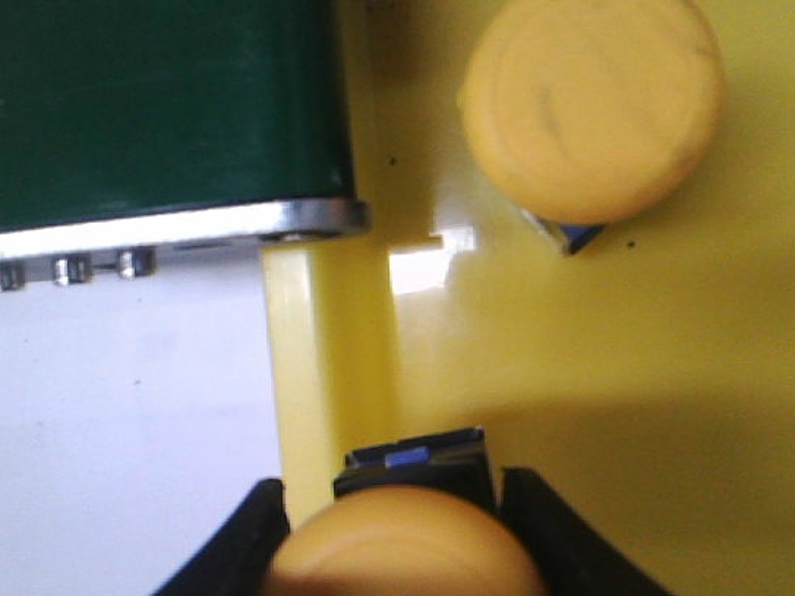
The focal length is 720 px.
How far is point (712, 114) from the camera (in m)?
0.113
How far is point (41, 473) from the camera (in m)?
0.219
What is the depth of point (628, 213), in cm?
11.7
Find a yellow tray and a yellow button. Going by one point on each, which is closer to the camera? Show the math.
Yellow tray: pixel (672, 369), depth ≈ 18.5 cm
Yellow button: pixel (590, 95), depth ≈ 11.4 cm
Comparison: 11.4 < 18.5
Answer: yellow button
